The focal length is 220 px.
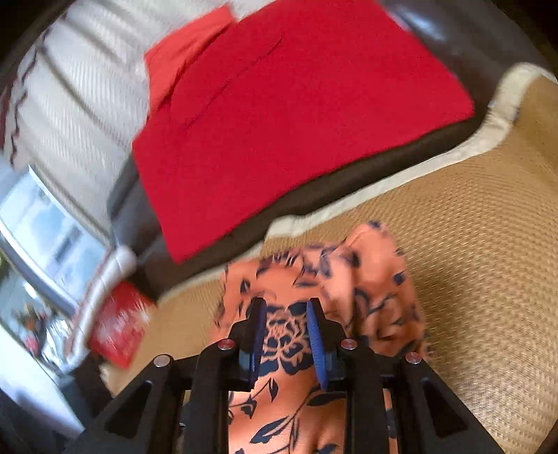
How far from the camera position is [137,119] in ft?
2.156

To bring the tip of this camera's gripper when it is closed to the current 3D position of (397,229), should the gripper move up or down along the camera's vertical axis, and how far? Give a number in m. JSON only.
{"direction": "up", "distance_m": 0.053}

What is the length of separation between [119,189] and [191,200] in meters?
0.477

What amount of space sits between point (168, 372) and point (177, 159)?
0.597 metres

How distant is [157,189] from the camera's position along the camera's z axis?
1.911 ft

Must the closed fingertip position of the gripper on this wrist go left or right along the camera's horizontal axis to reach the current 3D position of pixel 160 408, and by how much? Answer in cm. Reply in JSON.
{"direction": "left", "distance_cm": 3.8}

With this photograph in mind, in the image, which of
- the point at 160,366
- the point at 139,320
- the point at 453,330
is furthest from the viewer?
the point at 139,320

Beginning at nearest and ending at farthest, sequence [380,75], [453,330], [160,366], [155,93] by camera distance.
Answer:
[160,366] < [453,330] < [380,75] < [155,93]

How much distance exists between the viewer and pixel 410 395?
4.5 cm

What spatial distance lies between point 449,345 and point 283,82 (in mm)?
493

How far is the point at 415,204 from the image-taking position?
0.765 feet

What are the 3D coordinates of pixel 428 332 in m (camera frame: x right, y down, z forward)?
(0.130, 0.078, 0.144)

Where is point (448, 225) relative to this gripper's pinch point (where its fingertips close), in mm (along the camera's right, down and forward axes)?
(182, -56, 53)

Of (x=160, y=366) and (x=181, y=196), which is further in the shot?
(x=181, y=196)

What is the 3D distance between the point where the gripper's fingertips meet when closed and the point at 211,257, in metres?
0.494

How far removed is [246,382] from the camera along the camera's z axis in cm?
6.5

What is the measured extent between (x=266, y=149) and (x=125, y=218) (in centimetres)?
68.9

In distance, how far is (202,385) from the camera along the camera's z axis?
5.4 cm

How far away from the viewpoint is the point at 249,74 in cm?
36.9

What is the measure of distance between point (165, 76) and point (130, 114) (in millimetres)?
358

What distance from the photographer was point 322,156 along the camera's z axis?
374 millimetres

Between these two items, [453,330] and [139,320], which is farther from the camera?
[139,320]

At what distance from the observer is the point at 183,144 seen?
0.499 meters

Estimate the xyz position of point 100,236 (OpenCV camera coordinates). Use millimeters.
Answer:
(-1246, -49, 1095)

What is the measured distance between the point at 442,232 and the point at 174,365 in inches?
9.99

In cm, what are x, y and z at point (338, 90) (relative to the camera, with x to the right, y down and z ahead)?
(10.8, -28.5, 31.7)
